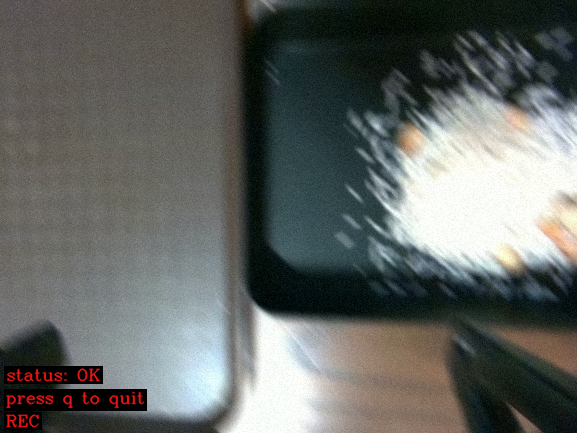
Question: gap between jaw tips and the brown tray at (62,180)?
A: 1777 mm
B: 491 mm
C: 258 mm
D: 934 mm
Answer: C

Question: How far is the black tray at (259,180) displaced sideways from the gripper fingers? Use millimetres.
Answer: Right 6 mm.

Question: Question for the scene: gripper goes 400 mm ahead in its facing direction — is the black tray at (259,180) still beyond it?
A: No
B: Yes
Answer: A

